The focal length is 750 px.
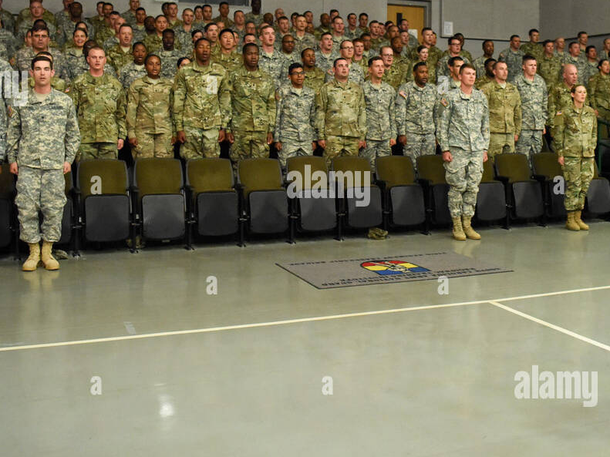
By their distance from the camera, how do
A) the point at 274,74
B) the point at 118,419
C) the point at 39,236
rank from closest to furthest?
the point at 118,419 < the point at 39,236 < the point at 274,74

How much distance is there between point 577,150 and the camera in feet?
27.5

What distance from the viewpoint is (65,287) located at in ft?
18.0

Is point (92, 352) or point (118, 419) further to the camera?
point (92, 352)

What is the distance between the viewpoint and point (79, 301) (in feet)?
16.5

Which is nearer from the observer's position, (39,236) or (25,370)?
(25,370)

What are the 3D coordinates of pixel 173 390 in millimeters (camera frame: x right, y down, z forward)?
(-568, 699, 3272)

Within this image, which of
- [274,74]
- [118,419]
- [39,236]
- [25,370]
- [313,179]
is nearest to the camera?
[118,419]

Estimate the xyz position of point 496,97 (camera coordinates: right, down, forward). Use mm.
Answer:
(2295, -1573, 8934)

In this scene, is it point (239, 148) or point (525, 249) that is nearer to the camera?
point (525, 249)

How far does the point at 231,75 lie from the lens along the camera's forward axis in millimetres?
8187

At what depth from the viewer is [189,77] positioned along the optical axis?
7.77 m

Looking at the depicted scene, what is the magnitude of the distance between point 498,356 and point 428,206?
452cm

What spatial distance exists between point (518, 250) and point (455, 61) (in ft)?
8.42

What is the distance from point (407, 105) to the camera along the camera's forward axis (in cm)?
879

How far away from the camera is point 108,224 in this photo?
6.85 metres

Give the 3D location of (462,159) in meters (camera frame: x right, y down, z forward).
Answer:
(1.63, -0.72, 7.74)

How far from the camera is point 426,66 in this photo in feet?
28.3

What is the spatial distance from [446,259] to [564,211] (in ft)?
9.78

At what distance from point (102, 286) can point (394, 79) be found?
5701 millimetres

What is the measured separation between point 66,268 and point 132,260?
0.59 m

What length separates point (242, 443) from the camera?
8.82 ft

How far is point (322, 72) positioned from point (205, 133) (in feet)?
5.83
